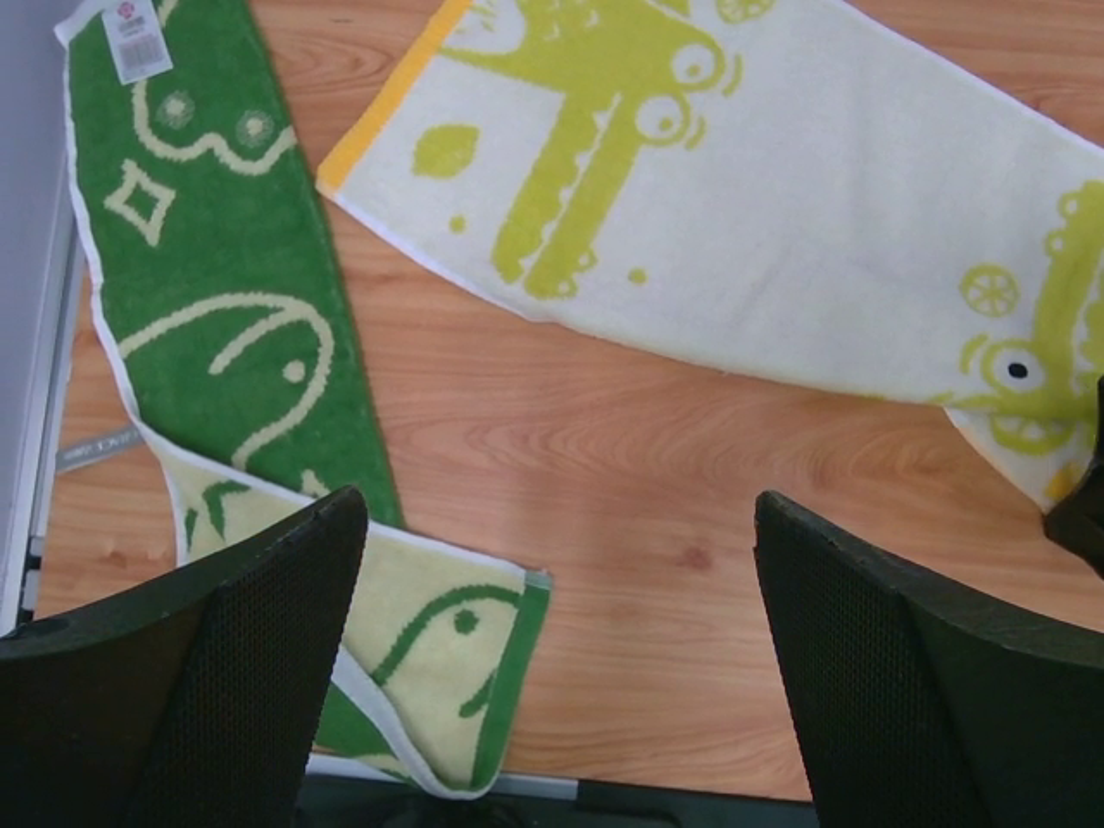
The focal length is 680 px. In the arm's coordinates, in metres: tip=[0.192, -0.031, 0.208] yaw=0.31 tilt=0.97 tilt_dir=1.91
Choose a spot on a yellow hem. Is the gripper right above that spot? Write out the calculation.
Yellow hem: pixel (357, 138)
Going straight down, the gripper lands at: (577, 499)
Offset right in the picture ≈ -0.121 m
Offset up in the picture ≈ 0.194 m
Picture right, in the arm's axes = (cos(yaw), sin(yaw)) = (cos(0.31), sin(0.31)) = (0.952, 0.305)
Picture up, in the arm's axes = (-sin(yaw), cos(yaw)) = (-0.305, 0.952)
Move = offset right * picture right + offset up * picture up = -0.121 * (0.952, 0.305) + 0.194 * (-0.305, 0.952) = (-0.174, 0.148) m
Target = tip + move = (0.192, -0.031) + (-0.174, 0.148) = (0.018, 0.117) m
Distance to move = sqrt((-0.174)^2 + 0.148^2) = 0.228 m
Lined up (within 0.02 m)? 0.228 >= 0.02, so no
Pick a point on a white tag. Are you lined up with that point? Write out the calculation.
White tag: pixel (140, 52)
Going straight down, the gripper lands at: (577, 499)
Offset right in the picture ≈ -0.242 m
Offset up in the picture ≈ 0.244 m
Picture right, in the arm's axes = (cos(yaw), sin(yaw)) = (cos(0.31), sin(0.31)) = (0.952, 0.305)
Picture up, in the arm's axes = (-sin(yaw), cos(yaw)) = (-0.305, 0.952)
Move = offset right * picture right + offset up * picture up = -0.242 * (0.952, 0.305) + 0.244 * (-0.305, 0.952) = (-0.305, 0.158) m
Target = tip + move = (0.192, -0.031) + (-0.305, 0.158) = (-0.113, 0.127) m
Distance to move = sqrt((-0.305)^2 + 0.158^2) = 0.343 m
Lined up (within 0.02 m)? 0.343 >= 0.02, so no
